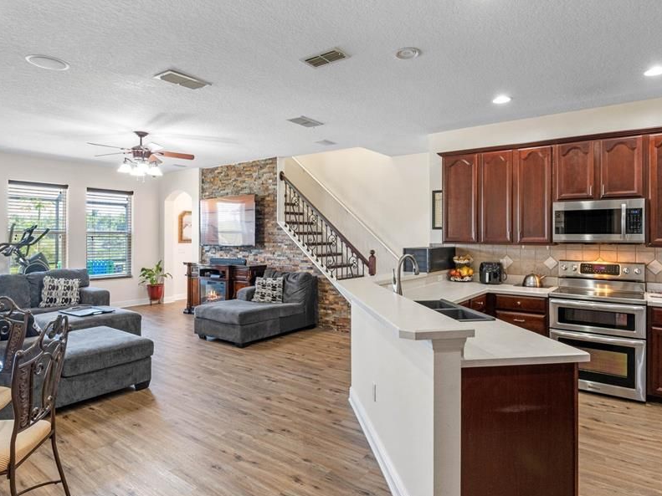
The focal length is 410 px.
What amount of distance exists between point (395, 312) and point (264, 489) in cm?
136

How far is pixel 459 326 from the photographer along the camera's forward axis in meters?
1.78

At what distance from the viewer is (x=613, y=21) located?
244 centimetres

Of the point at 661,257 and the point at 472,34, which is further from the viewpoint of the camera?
the point at 661,257

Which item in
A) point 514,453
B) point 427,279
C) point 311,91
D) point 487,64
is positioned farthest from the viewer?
point 427,279

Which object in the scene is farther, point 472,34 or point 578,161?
point 578,161

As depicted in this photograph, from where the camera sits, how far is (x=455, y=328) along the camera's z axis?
1741 mm

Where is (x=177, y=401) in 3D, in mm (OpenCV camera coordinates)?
(-1397, 1397, 3779)

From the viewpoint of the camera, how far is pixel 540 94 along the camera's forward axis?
375 centimetres

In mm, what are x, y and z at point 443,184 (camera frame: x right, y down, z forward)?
(1396, -788, 4963)

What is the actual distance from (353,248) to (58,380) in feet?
16.0

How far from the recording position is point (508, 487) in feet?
6.20

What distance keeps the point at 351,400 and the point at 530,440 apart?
1.90 metres

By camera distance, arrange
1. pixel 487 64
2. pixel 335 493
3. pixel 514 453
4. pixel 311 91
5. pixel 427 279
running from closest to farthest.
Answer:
1. pixel 514 453
2. pixel 335 493
3. pixel 487 64
4. pixel 311 91
5. pixel 427 279

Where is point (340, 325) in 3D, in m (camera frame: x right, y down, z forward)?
(0.15, 1.25, 6.57)

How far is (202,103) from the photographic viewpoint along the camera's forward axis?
4078 mm

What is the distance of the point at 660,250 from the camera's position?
396cm

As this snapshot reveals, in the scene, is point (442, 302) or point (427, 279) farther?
point (427, 279)

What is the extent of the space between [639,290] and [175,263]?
28.4 feet

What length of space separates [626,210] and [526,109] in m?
1.39

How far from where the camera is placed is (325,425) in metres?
3.23

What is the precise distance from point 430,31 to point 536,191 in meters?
2.48

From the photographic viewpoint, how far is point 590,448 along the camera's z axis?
9.35 ft
